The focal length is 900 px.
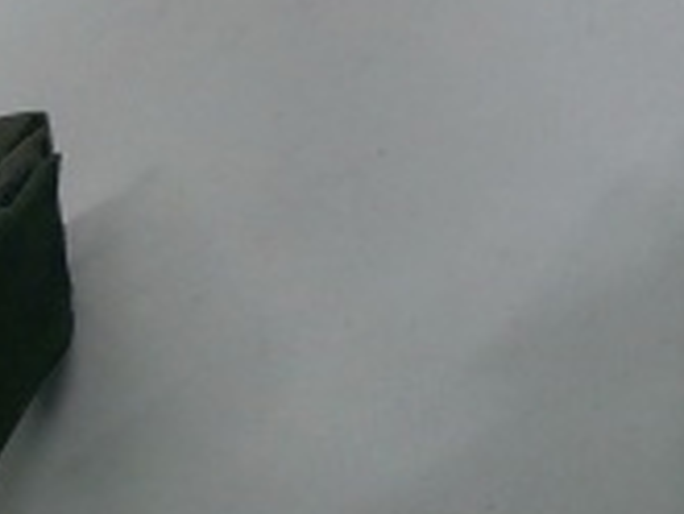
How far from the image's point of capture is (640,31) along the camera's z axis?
11.6cm

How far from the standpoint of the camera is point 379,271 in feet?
0.343

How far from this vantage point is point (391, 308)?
0.338 feet

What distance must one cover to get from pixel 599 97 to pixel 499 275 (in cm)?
2.8

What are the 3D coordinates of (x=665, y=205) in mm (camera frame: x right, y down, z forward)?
(39, -6, 107)

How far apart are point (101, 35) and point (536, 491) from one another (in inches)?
3.04

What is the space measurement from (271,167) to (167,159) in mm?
13

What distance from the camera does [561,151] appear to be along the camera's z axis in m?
0.110

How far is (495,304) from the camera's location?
0.339ft

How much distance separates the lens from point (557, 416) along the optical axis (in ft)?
0.324

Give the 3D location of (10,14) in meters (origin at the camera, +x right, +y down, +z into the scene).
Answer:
(-0.044, -0.032, 0.118)

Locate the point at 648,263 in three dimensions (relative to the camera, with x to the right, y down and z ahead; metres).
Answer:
(0.036, 0.001, 0.105)

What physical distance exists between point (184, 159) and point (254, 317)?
0.022 metres

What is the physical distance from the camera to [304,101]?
0.113m

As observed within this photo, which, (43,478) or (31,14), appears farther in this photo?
(31,14)

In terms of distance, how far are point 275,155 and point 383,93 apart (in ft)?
0.053

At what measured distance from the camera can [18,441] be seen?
3.85 inches

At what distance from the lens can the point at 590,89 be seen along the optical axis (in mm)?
113

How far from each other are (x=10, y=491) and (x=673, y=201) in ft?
0.267
